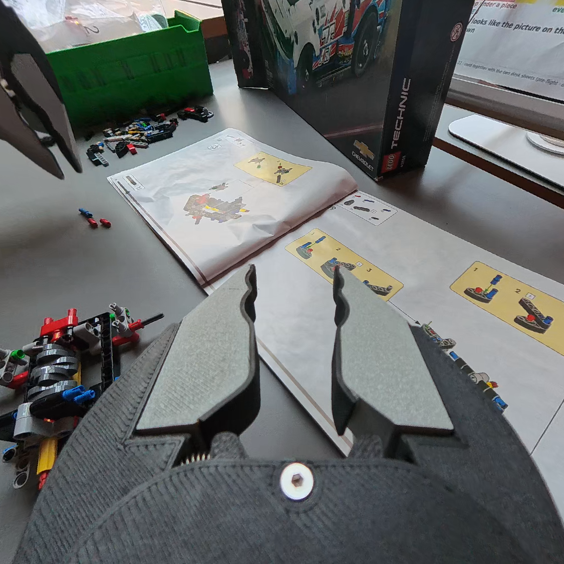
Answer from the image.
dist point (511, 386) to point (261, 468)?
A) 0.116 m B) 0.078 m C) 0.172 m
C) 0.172 m
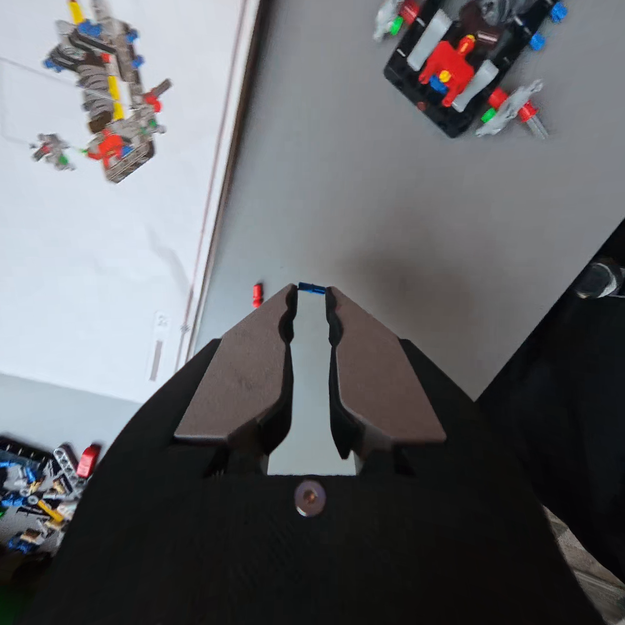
dist point (164, 373) to point (192, 27)?
A) 0.193 m B) 0.084 m C) 0.127 m D) 0.292 m
A) 0.193 m
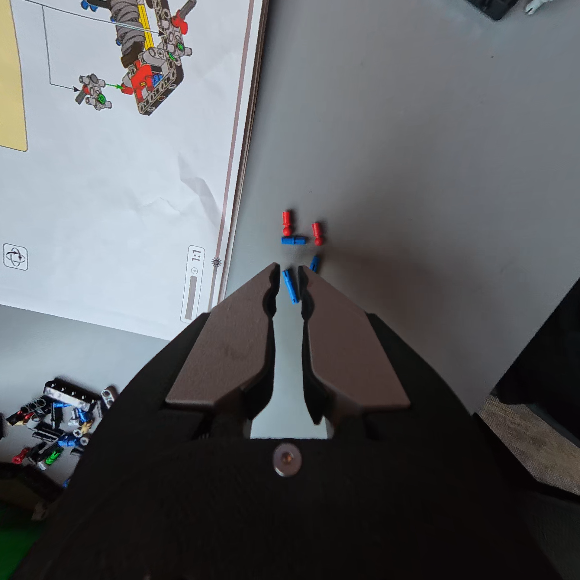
dist point (306, 236) to point (42, 113)?
A) 0.171 m B) 0.112 m
A) 0.171 m
